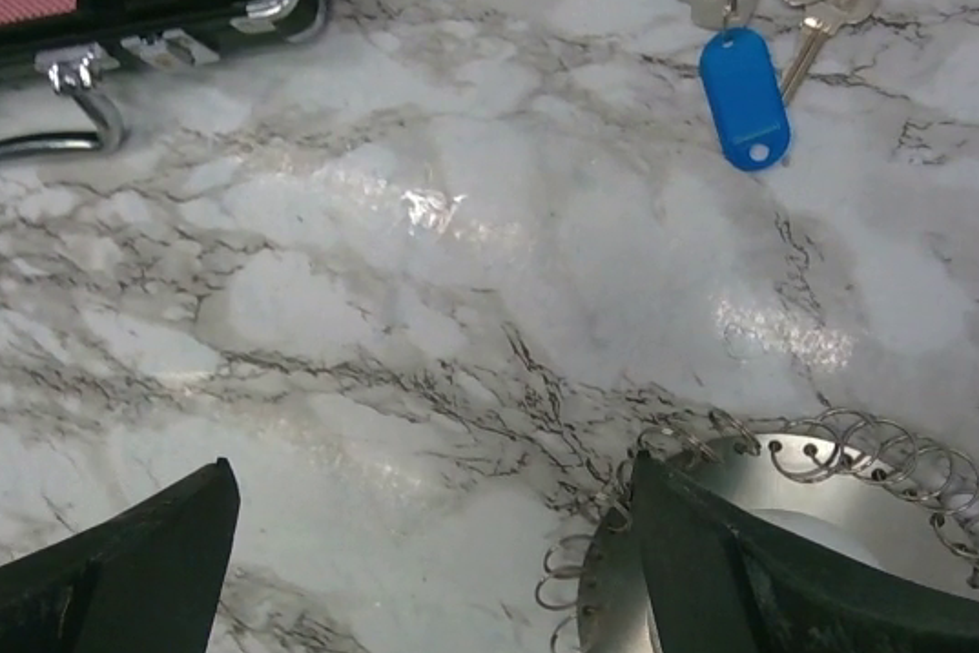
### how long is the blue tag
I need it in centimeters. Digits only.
4.9

